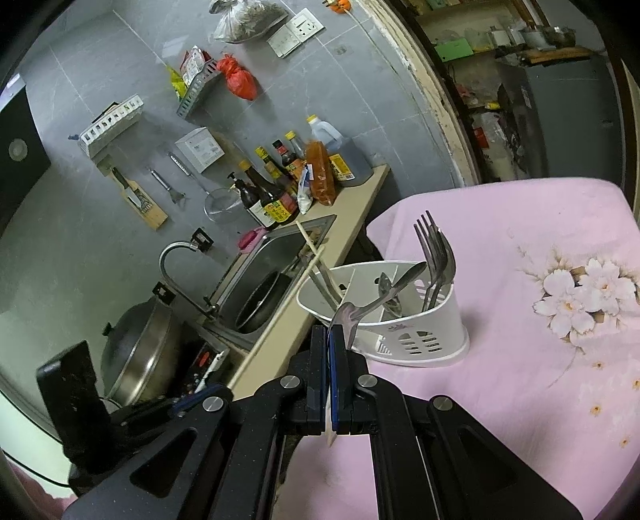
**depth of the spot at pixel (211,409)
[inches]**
2.5 inches

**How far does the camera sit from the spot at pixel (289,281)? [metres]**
0.657 metres

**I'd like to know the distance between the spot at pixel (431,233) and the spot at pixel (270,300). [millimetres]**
489 millimetres

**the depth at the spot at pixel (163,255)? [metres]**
0.575 metres

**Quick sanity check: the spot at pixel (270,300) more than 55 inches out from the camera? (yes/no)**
no

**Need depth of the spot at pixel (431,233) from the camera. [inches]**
6.5 inches

